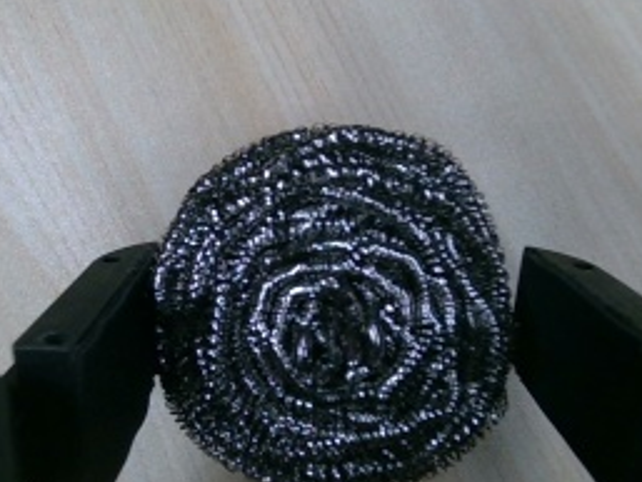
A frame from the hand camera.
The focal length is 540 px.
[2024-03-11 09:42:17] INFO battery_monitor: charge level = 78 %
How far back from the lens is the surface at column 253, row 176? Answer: 8.5 cm.
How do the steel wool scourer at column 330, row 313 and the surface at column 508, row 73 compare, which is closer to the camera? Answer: The steel wool scourer at column 330, row 313.
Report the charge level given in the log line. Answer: The charge level is 78 %.
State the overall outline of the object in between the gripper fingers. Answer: It has a roughly round outline.
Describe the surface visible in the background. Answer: It is a pale surface with a light wood-grain look.
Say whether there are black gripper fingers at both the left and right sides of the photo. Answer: Yes, on both sides.
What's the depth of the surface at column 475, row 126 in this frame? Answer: 11.7 cm.
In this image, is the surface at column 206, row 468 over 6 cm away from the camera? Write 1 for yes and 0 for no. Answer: 1
